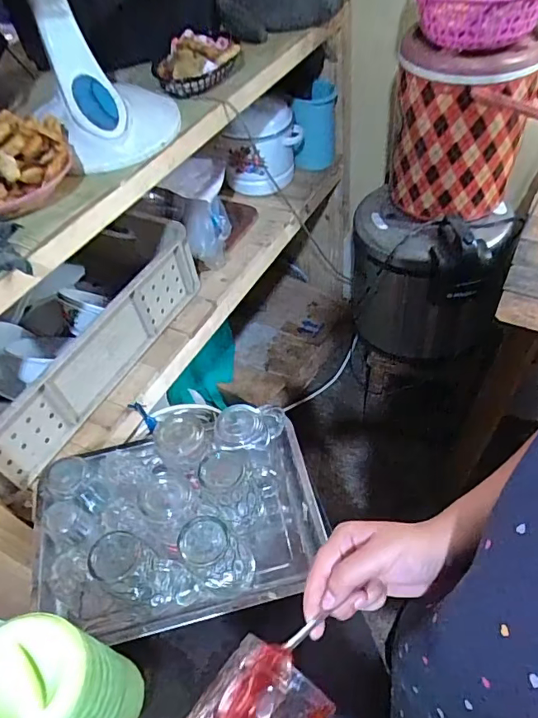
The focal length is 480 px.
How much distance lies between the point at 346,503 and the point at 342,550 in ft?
3.669

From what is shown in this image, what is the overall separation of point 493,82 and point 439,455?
0.988 meters

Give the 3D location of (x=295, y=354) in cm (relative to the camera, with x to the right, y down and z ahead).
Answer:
(9.0, -0.6, 153.4)

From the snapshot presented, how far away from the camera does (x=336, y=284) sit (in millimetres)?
1696

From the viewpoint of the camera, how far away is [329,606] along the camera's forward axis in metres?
0.320

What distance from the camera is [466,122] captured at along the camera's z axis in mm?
973

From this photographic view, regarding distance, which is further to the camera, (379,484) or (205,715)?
(379,484)

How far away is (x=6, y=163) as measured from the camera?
0.653 metres

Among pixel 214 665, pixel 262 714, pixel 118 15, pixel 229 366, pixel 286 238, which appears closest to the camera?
pixel 262 714

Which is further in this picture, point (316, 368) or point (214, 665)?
point (316, 368)

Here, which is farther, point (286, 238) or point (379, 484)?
point (379, 484)

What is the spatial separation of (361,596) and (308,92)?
118.3cm

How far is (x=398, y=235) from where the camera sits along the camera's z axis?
1124 millimetres

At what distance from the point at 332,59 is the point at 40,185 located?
2.804 feet

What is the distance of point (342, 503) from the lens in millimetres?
1405

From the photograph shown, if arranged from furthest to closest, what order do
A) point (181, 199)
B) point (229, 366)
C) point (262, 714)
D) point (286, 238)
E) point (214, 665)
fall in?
point (229, 366) > point (286, 238) > point (181, 199) > point (214, 665) > point (262, 714)

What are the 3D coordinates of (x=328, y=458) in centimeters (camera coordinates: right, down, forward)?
(19.7, 32.8, 151.6)

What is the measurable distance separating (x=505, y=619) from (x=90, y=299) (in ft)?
3.025

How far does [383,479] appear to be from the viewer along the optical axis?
145.4 centimetres

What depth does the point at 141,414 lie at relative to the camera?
0.898 m

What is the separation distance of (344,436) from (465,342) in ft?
1.750

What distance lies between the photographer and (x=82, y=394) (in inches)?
33.11

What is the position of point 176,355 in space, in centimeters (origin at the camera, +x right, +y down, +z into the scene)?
(-17.6, -0.1, 94.5)
